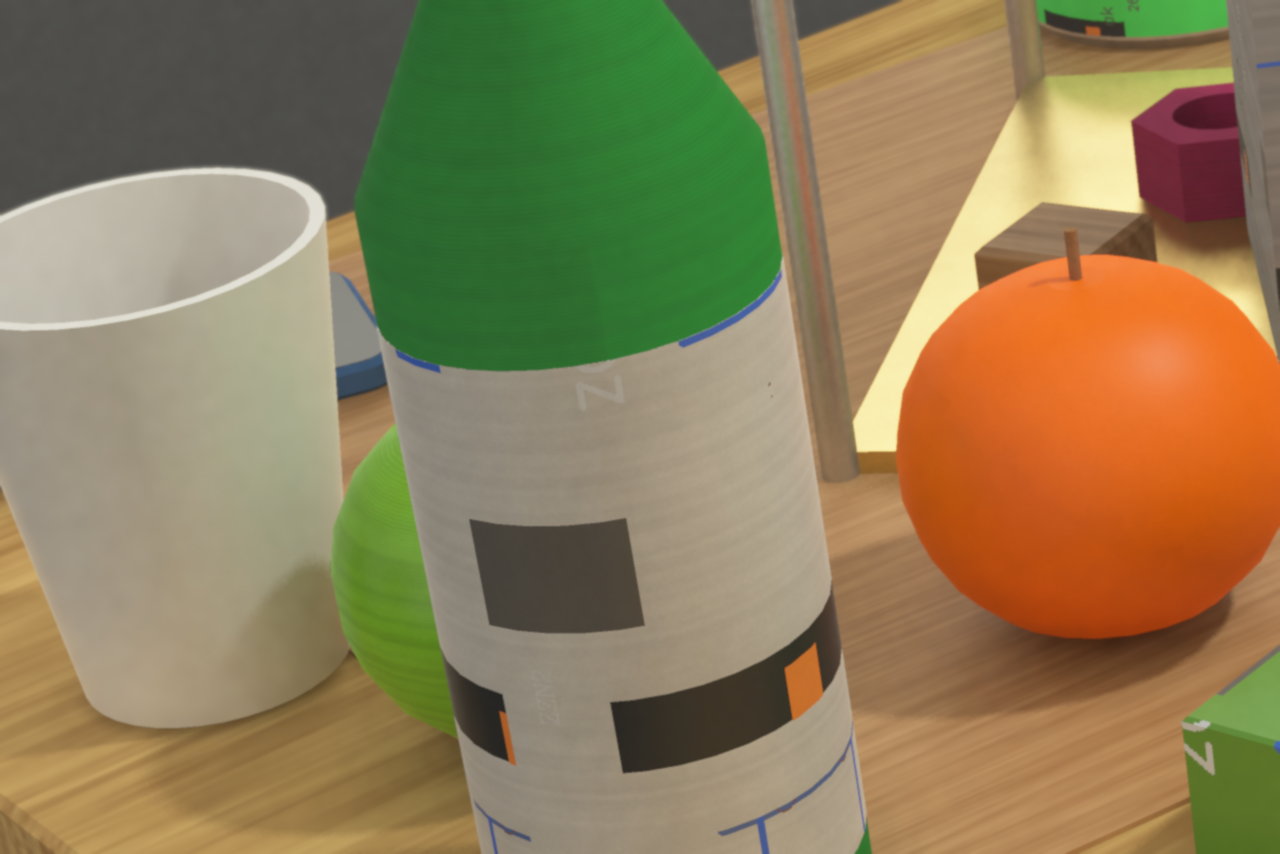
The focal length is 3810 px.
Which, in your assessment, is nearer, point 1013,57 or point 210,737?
point 210,737

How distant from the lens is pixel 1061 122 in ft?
3.254

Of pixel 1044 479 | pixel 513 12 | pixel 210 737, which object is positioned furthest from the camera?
pixel 210 737

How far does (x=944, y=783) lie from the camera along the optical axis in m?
0.706

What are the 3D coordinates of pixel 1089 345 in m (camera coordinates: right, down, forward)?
(0.084, -0.015, 0.711)

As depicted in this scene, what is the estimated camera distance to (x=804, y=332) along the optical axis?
816 mm

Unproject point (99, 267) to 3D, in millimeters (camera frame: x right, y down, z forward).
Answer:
(-113, -33, 797)

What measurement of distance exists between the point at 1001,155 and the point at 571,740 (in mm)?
383

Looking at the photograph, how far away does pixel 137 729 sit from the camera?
30.62 inches

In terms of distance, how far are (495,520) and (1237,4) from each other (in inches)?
11.30

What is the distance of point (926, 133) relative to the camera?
1.015m

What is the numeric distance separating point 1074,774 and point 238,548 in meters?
0.172

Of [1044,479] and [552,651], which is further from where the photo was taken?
[1044,479]

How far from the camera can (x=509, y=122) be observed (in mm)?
592

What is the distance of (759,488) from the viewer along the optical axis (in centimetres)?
62.0

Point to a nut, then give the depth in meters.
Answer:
(1191, 154), 0.910 meters

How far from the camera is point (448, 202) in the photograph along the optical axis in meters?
0.596

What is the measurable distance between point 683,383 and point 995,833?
0.422 ft
